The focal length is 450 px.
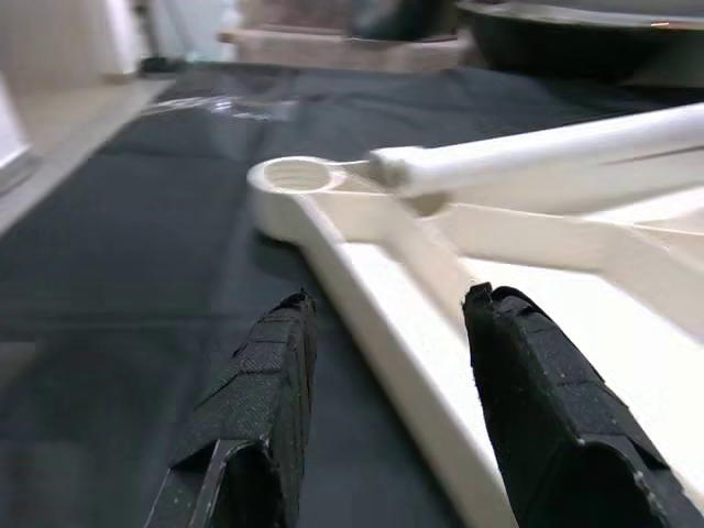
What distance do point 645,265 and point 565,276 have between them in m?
0.042

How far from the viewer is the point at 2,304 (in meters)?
0.232

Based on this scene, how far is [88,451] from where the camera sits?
170mm

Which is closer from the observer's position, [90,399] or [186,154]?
[90,399]

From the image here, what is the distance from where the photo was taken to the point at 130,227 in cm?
29.8

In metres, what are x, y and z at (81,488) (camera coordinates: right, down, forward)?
(-0.097, 0.080, 0.159)

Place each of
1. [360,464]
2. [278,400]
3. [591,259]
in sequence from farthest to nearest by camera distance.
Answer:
[591,259]
[360,464]
[278,400]

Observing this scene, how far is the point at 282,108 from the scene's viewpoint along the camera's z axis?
0.505m

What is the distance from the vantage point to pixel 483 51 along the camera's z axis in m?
0.813

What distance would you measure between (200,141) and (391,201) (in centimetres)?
23.6

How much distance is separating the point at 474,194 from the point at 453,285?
86mm

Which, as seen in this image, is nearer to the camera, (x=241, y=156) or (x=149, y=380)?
(x=149, y=380)

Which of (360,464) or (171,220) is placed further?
(171,220)

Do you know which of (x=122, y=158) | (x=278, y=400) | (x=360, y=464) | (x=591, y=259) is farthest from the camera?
(x=122, y=158)

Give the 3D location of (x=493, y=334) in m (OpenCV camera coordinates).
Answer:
(0.027, 0.014, 0.086)

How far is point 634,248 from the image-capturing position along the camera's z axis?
257 mm

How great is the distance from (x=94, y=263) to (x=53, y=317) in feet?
0.153

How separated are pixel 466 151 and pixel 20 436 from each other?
25.9 cm

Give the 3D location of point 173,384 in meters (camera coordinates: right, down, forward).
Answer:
(-0.080, 0.054, 0.197)

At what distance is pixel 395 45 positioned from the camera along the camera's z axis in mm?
966

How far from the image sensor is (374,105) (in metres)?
0.540

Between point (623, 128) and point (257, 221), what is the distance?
257mm

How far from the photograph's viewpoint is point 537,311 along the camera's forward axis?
85 mm
